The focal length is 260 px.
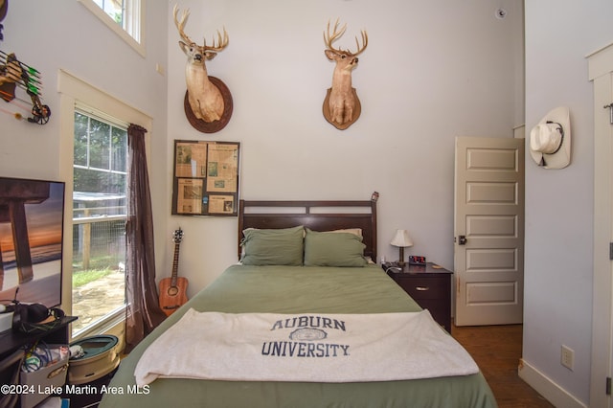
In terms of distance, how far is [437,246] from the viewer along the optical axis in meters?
3.03

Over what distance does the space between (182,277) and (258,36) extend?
2876 mm

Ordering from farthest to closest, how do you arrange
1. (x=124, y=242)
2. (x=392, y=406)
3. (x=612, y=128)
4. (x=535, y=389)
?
1. (x=124, y=242)
2. (x=535, y=389)
3. (x=612, y=128)
4. (x=392, y=406)

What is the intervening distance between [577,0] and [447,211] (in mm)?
1954

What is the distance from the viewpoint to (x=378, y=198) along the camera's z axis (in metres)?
3.01

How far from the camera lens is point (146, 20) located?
8.52 feet

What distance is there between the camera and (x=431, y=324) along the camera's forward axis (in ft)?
4.28

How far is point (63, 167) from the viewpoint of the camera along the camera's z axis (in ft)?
5.72

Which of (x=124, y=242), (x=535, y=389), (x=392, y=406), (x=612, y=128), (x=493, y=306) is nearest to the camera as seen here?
(x=392, y=406)

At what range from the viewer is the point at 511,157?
288 cm

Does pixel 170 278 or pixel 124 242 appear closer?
pixel 124 242

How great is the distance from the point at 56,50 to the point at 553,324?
12.2ft

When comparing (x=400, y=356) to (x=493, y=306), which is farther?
(x=493, y=306)

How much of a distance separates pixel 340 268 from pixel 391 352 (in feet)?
4.45

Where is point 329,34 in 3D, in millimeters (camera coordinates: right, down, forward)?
(238, -1798, 2760)

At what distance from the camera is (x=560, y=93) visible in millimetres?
1734

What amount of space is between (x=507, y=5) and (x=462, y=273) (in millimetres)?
3210

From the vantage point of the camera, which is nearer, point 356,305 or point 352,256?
point 356,305

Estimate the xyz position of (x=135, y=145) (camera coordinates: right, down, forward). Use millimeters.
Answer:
(-1565, -539, 2389)

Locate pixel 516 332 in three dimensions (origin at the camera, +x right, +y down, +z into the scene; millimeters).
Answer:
(2162, 1325, 2684)

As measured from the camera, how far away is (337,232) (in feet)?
8.86

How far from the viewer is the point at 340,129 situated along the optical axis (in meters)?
3.00

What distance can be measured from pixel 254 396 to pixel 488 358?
230 cm
